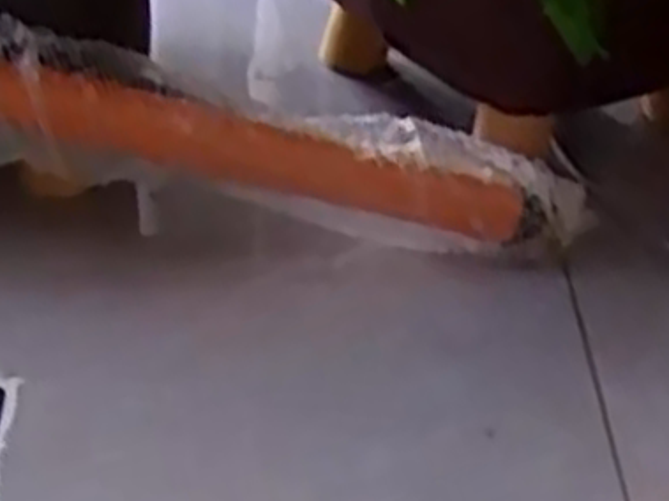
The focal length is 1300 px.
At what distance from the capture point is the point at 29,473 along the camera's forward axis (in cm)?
58.3

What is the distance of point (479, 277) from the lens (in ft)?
2.446

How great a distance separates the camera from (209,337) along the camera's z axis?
2.279 feet

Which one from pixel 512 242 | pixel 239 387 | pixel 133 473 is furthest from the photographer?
pixel 512 242

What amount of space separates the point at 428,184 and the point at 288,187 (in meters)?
0.080

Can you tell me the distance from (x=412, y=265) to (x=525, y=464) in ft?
0.556

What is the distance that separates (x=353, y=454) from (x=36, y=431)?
0.492 ft

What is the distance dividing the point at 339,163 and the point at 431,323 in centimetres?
10.2

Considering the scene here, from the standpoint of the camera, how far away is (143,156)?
683 millimetres

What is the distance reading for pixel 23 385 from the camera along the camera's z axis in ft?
2.065

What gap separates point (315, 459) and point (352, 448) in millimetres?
19

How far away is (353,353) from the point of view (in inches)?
27.07

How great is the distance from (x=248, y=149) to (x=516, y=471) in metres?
0.215

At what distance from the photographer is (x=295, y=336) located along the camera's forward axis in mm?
704

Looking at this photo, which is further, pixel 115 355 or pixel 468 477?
pixel 115 355

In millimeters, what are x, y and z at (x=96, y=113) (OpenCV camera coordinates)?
(-121, -70, 663)

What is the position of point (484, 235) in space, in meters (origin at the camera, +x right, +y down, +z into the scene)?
(0.084, -0.008, 0.740)

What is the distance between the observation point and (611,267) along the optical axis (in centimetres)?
74.8

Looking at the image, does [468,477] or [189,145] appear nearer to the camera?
[468,477]

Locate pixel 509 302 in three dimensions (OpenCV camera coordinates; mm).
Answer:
(98, 29, 735)

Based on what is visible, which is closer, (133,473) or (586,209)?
(133,473)

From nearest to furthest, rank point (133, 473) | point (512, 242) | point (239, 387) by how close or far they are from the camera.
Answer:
point (133, 473) → point (239, 387) → point (512, 242)

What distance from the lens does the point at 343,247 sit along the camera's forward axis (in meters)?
0.781
